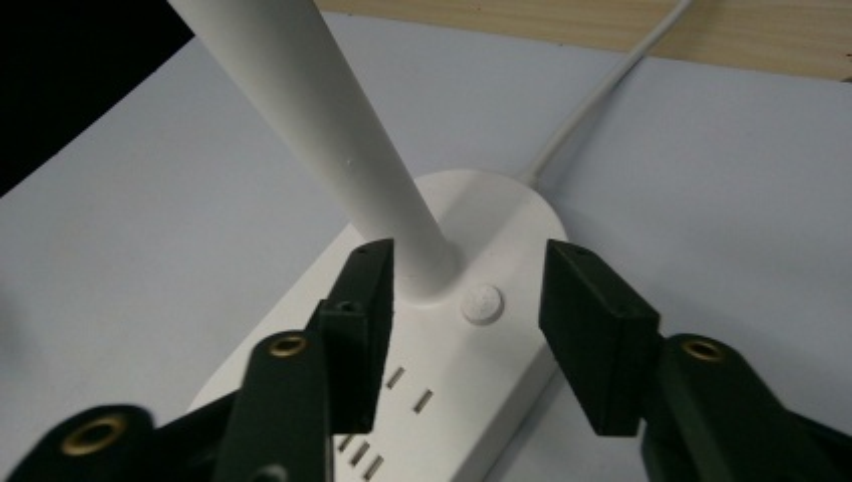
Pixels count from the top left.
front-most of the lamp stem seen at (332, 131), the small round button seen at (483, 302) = the lamp stem
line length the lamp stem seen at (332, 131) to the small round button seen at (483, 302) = 7.6 centimetres
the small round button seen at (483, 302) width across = 1.3 centimetres
